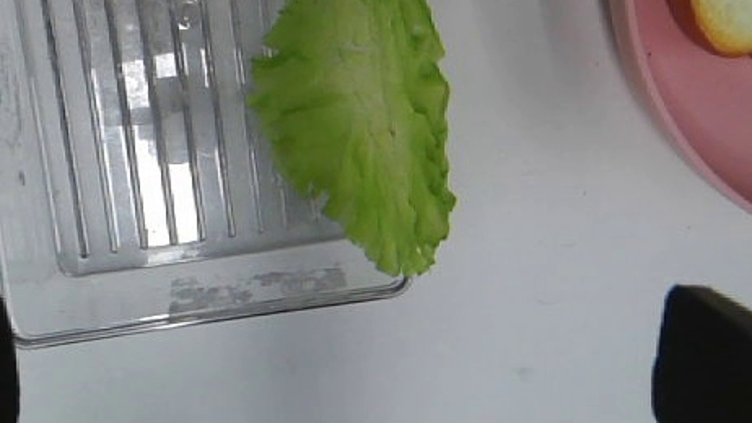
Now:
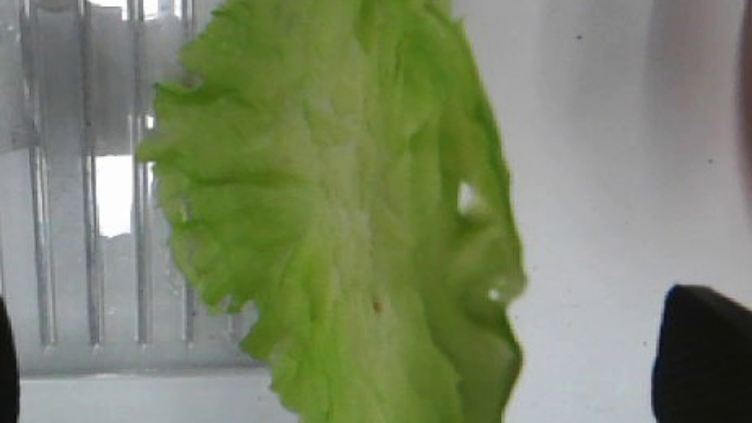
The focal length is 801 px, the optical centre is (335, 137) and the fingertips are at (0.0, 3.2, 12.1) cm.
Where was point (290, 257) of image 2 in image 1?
[343, 148]
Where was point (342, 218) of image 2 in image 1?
[369, 107]
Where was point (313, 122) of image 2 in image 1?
[344, 57]
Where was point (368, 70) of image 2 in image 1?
[368, 13]
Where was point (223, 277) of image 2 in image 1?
[305, 172]
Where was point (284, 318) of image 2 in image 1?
[345, 190]
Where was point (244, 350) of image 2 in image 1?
[324, 215]
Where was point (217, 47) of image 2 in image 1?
[283, 30]
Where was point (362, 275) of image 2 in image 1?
[383, 125]
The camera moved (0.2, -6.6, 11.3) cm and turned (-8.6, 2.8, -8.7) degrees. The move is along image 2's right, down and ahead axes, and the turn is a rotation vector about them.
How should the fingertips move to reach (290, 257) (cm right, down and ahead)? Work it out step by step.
Match in image 1: (343, 148)
Lens distortion: small
Without the rotation = (343, 148) rotated by (8.6, -2.8, 8.7) degrees = (311, 26)
Parallax in y = 26 - 257 = -231 px
Pixels from centre = 26 - 137 = -111 px
Depth = (focal length * move down - pixels from centre * move ahead) / parallax = (801 * (-6.6) - (-111) * 11.3) / (-231) = (-5286.6 - (-1254.3)) / (-231) = -4032.3 / (-231) = 17.5 cm
Right of the camera = (x - centre x) * depth / focal length = (290 - 335) * 17.5 / 801 = -1.0 cm
Down from the camera = (y - centre y) * depth / focal length = (257 - 137) * 17.5 / 801 = 2.6 cm
Offset = (right, down, depth) - fingertips = (-1.0, 2.6, 17.5) - (0.0, 3.2, 12.1) = (-1.0, -0.6, 5.4) cm
Is that point where the fingertips would close? no
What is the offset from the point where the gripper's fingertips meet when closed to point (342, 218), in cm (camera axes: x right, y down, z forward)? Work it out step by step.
Match in image 1: (369, 107)
Lens distortion: small
Without the rotation = (369, 107) rotated by (8.6, -2.8, 8.7) degrees = (344, -12)
Parallax in y = -12 - 218 = -230 px
Pixels from centre = -12 - 137 = -149 px
Depth = (focal length * move down - pixels from centre * move ahead) / parallax = (801 * (-6.6) - (-149) * 11.3) / (-230) = (-5286.6 - (-1683.7)) / (-230) = -3602.9 / (-230) = 15.7 cm
Right of the camera = (x - centre x) * depth / focal length = (342 - 335) * 15.7 / 801 = 0.1 cm
Down from the camera = (y - centre y) * depth / focal length = (218 - 137) * 15.7 / 801 = 1.6 cm
Offset = (right, down, depth) - fingertips = (0.1, 1.6, 15.7) - (0.0, 3.2, 12.1) = (0.1, -1.6, 3.6) cm
Is that point where the fingertips would close? no
